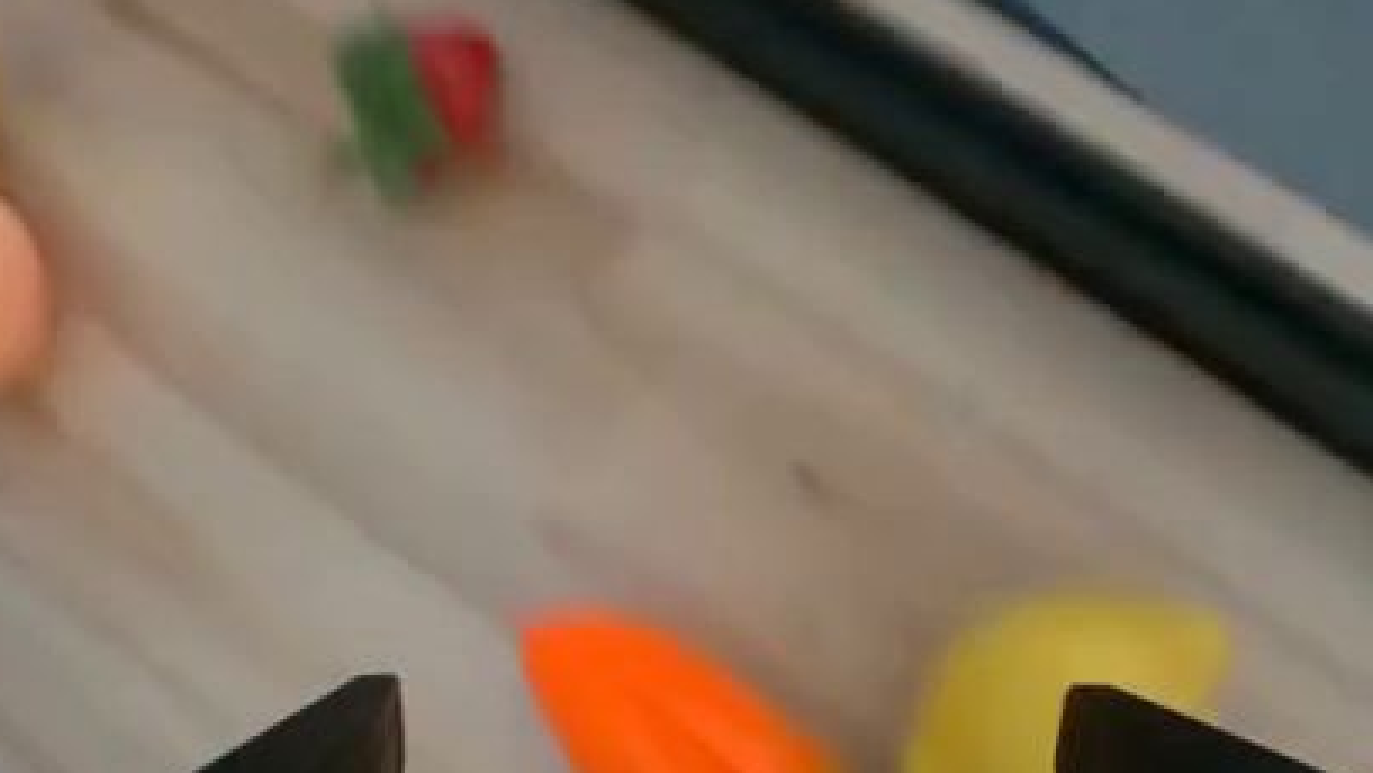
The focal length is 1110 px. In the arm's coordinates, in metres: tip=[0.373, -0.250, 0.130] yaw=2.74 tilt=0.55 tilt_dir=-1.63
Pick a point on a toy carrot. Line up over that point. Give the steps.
Toy carrot: at (693, 764)
Where the gripper would land: (780, 726)
Error right in the image ~ -0.016 m
Error up in the image ~ -0.007 m
Image right, in the arm's axes = (cos(yaw), sin(yaw)) = (cos(2.74), sin(2.74)) = (-0.920, 0.391)
Image up, in the arm's axes = (-sin(yaw), cos(yaw)) = (-0.391, -0.920)
Move = error right * image right + error up * image up = -0.016 * (-0.920, 0.391) + (-0.007) * (-0.391, -0.920) = (0.017, 0.000) m
New position = tip + move = (0.373, -0.250) + (0.017, 0.000) = (0.390, -0.250) m
Length of the move = sqrt(0.017**2 + 0.000**2) = 0.017 m
Lined up already (within 0.02 m)? 0.017 < 0.02, so yes
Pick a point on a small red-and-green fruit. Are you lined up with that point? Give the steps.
Small red-and-green fruit: at (423, 96)
Where the gripper would land: (780, 726)
Error right in the image ~ -0.072 m
Error up in the image ~ 0.131 m
Image right, in the arm's axes = (cos(yaw), sin(yaw)) = (cos(2.74), sin(2.74)) = (-0.920, 0.391)
Image up, in the arm's axes = (-sin(yaw), cos(yaw)) = (-0.391, -0.920)
Move = error right * image right + error up * image up = -0.072 * (-0.920, 0.391) + 0.131 * (-0.391, -0.920) = (0.015, -0.149) m
New position = tip + move = (0.373, -0.250) + (0.015, -0.149) = (0.388, -0.399) m
Length of the move = sqrt(0.015**2 + (-0.149)**2) = 0.150 m
Lined up (within 0.02 m)? 0.150 >= 0.02, so no
